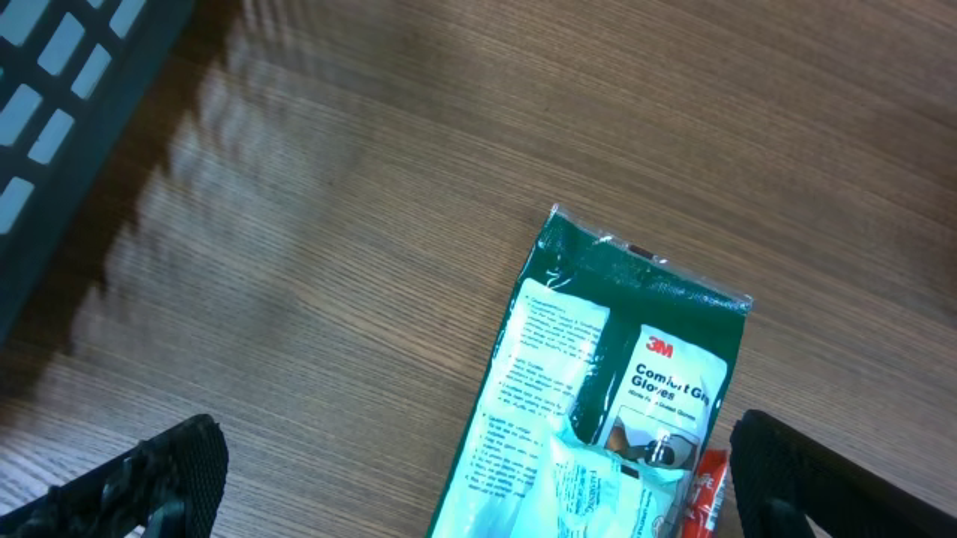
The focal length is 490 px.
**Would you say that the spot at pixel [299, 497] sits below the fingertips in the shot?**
yes

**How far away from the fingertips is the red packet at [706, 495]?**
213 millimeters

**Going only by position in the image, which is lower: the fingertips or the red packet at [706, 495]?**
the red packet at [706, 495]

